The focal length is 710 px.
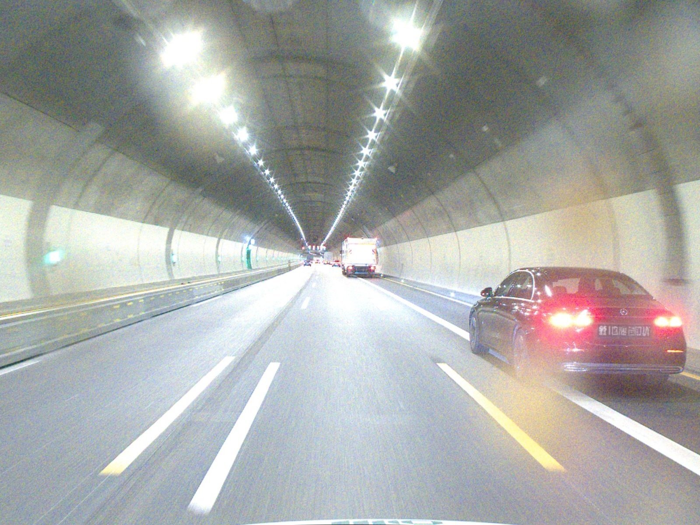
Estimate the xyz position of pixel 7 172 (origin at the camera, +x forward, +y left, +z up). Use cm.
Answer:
(2044, 992, 249)

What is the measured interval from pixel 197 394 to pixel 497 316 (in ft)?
16.0

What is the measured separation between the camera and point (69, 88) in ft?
64.9

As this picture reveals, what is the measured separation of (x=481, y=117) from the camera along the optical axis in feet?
72.2

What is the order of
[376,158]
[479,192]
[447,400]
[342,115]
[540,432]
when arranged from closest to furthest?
[540,432] → [447,400] → [479,192] → [342,115] → [376,158]

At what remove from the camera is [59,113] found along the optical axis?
814 inches

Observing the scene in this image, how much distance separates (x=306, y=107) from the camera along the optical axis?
32.2m

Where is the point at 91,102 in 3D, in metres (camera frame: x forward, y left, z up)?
(21.68, 7.93, 4.68)

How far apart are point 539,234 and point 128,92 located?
14156 millimetres

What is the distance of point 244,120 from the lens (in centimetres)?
3335

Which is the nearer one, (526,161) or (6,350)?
(6,350)

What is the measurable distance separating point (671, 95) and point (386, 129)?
65.9ft

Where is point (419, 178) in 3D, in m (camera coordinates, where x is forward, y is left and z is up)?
(37.36, -3.66, 4.23)

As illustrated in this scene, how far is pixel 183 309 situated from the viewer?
21203 mm

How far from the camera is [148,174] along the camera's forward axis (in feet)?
107

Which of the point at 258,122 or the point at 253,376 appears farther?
the point at 258,122

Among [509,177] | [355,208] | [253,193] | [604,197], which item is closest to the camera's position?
[604,197]

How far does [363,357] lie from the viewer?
438 inches

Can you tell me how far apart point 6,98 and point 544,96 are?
13349 millimetres

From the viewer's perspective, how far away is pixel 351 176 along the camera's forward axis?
5294cm

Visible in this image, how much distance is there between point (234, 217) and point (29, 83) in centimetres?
4612

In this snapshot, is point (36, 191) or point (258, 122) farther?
point (258, 122)

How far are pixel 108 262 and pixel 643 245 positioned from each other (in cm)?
2343
